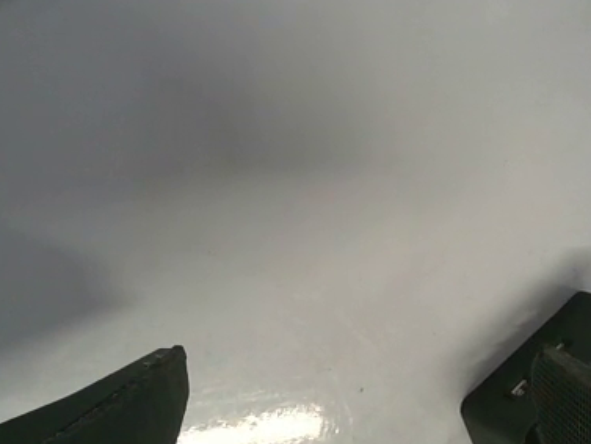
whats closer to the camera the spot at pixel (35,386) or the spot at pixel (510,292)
The spot at pixel (35,386).

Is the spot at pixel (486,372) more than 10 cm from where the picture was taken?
Yes.

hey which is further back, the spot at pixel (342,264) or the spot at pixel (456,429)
The spot at pixel (456,429).

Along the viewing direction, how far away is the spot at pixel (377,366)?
About 21.4 cm.

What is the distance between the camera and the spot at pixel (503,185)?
About 23.2 cm.

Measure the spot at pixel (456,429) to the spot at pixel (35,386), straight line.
About 15.9 cm.

